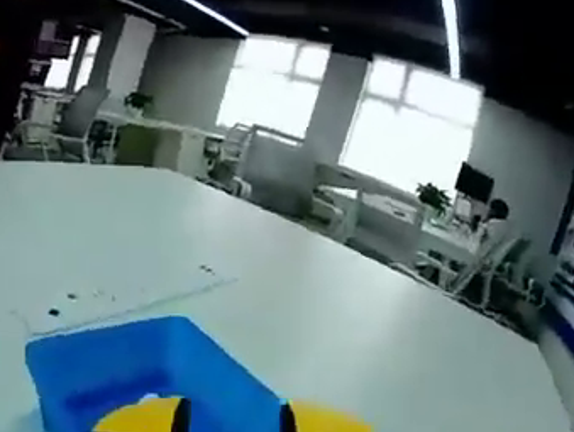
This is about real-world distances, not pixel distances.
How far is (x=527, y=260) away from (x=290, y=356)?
447.6 cm

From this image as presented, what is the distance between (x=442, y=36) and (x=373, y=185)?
2070 mm

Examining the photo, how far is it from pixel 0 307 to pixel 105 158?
13.327ft

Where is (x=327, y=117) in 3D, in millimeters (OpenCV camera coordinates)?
(582, -1333, 4747)

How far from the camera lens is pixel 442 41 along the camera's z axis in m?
3.353

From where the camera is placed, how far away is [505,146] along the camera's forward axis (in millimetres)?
3948

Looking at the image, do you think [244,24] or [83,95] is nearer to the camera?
[83,95]

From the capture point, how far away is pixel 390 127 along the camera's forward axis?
4481mm

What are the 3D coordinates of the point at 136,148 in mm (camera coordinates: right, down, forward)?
(-1720, -813, 3835)

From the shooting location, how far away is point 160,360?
0.759 feet

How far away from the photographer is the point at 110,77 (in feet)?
15.542

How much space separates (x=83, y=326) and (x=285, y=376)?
188 mm

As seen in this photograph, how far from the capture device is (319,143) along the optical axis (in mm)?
4805

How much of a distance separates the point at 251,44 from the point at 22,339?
545.8cm

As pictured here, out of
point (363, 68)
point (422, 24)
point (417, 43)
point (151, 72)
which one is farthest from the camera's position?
point (151, 72)

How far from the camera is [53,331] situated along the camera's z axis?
0.774 ft

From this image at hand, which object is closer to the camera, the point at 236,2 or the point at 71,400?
the point at 71,400

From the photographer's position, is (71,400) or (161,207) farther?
(161,207)

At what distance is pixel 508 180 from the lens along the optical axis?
3.949m

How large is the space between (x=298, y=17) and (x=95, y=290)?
4626 mm

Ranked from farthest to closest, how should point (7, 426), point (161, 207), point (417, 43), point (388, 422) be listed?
point (417, 43) > point (161, 207) > point (388, 422) > point (7, 426)

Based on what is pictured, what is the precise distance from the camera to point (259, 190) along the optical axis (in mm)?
2023

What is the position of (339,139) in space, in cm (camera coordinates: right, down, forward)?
(72.4, -101.9, 471.5)
